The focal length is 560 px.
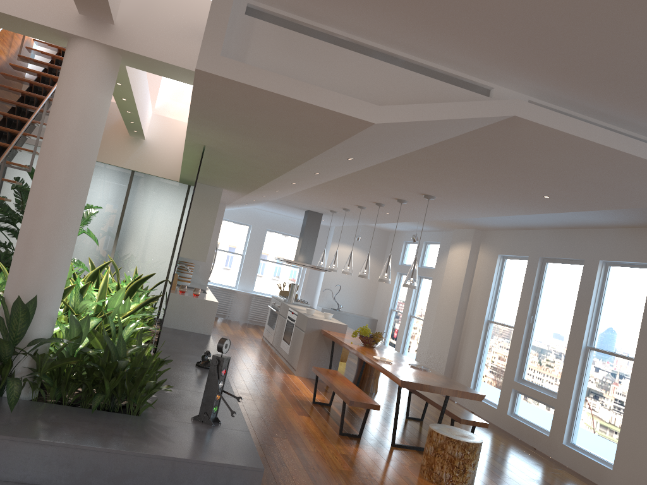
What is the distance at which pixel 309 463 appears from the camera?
444cm

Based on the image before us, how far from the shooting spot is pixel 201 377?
4.90 meters

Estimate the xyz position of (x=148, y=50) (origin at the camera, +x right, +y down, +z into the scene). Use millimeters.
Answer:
(-1098, -1201, 3510)

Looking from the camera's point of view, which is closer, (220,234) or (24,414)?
(24,414)

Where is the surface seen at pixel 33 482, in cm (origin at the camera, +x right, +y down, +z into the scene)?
(-145, 120, 280)

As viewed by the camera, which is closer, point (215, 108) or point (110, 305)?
point (215, 108)

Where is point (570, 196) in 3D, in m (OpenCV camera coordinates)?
(1.97, -0.37, 4.47)

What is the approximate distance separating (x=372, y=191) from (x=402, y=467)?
2.96 m

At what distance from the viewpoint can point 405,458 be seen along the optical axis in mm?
5154

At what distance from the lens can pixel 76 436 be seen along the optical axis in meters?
2.97

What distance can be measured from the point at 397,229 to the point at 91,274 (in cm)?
697

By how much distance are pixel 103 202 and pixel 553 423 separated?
631 cm

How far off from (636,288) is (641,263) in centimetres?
29

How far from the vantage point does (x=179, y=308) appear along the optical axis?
718 cm

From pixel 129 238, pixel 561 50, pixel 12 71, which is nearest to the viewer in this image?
pixel 561 50

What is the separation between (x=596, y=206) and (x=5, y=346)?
172 inches

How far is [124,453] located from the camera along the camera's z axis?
2.92 meters

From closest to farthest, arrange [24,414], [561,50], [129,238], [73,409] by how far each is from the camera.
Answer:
[561,50] < [24,414] < [73,409] < [129,238]

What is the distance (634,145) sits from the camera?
313 cm

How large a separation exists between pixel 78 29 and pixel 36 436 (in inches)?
92.3

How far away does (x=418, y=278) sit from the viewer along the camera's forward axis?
1096cm

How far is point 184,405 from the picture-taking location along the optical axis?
13.0 ft

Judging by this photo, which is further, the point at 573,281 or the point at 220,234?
the point at 220,234
